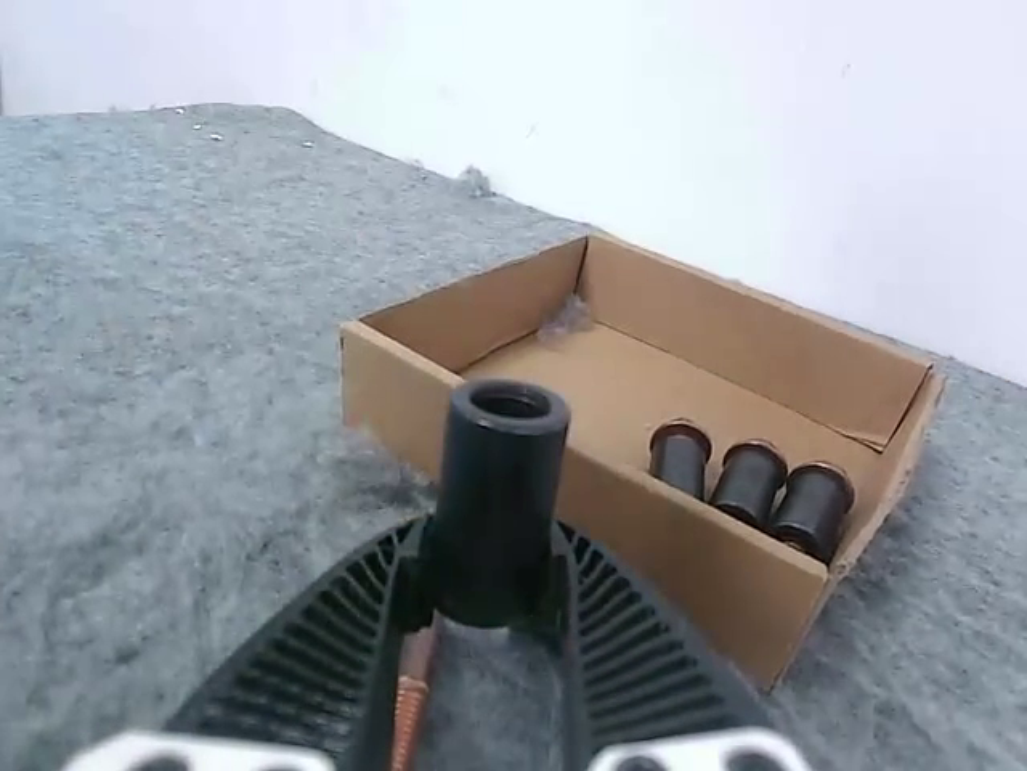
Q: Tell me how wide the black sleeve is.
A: 0.017 m
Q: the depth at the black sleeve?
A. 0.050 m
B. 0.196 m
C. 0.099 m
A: C.
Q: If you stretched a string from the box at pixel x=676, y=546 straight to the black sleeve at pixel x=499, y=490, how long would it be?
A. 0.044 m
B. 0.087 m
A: B.
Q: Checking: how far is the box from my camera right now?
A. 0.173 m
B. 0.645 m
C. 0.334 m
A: A.
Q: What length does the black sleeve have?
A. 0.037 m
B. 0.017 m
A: A.
